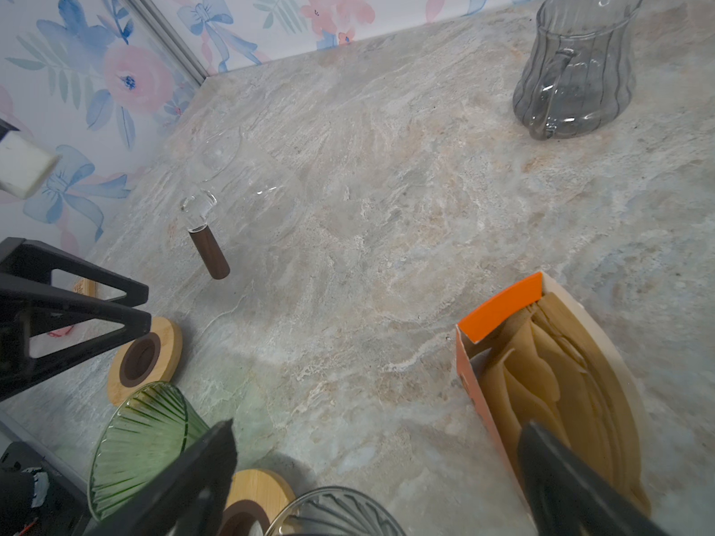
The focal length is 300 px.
Q: The orange box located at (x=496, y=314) is on the left or the right of the end effector?
A: right
Q: What's the approach distance from the fingertips to the orange box (centimetres)?
A: 7.0
Q: Is the single coffee filter less than 20cm away from the gripper tips or not? Return a boolean.
A: True
